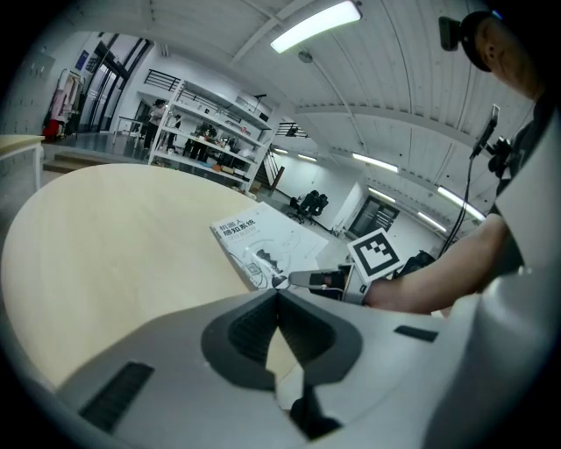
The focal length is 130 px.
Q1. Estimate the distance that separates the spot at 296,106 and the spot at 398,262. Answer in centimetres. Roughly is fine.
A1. 407 centimetres

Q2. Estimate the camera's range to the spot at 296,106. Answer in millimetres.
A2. 2753 millimetres

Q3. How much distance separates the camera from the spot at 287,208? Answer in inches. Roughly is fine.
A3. 186 inches

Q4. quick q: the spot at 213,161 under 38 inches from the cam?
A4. no

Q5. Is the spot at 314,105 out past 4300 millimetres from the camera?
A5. no

